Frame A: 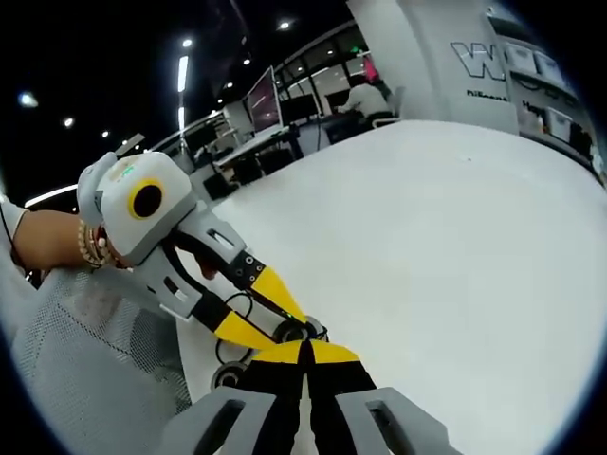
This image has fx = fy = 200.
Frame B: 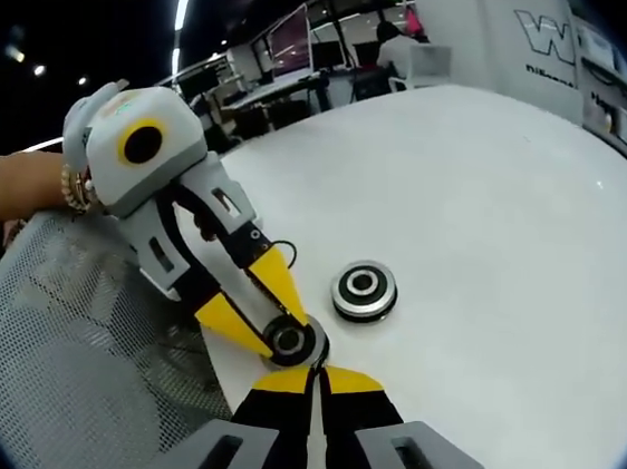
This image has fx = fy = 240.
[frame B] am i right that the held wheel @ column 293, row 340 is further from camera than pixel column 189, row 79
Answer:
no
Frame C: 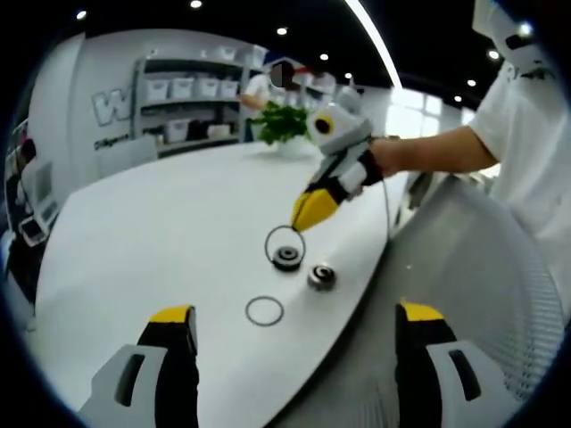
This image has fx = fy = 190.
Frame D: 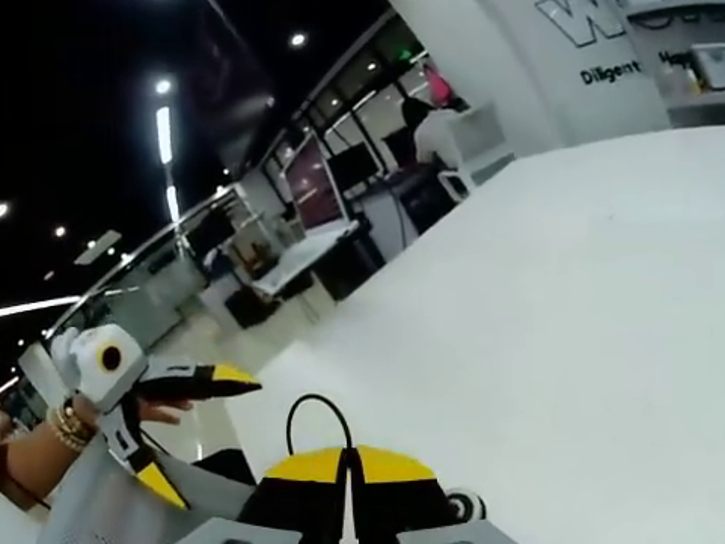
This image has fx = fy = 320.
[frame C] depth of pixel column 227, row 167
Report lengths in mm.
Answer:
748 millimetres
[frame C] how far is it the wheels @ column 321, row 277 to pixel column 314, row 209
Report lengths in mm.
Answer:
105 millimetres
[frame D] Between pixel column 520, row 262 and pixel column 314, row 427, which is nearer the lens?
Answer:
pixel column 314, row 427
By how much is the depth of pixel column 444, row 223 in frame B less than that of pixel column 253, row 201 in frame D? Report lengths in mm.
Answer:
4759 millimetres
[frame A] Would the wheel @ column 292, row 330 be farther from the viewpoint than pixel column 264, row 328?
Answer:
no
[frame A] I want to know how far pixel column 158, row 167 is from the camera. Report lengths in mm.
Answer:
100 millimetres
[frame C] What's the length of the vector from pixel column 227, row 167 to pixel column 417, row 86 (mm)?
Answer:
5334 millimetres
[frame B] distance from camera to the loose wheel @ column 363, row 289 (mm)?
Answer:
143 millimetres
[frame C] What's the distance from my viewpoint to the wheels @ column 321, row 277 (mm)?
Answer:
242 millimetres
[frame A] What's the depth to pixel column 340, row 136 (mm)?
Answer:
1885 millimetres
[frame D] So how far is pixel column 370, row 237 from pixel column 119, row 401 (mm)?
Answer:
751 millimetres
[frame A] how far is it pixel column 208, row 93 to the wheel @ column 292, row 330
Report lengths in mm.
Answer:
4951 millimetres
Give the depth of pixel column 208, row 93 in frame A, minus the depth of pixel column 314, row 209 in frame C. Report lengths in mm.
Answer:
2935 millimetres
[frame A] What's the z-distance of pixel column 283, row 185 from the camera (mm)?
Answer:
461 millimetres
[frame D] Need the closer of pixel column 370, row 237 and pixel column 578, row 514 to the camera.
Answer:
pixel column 578, row 514
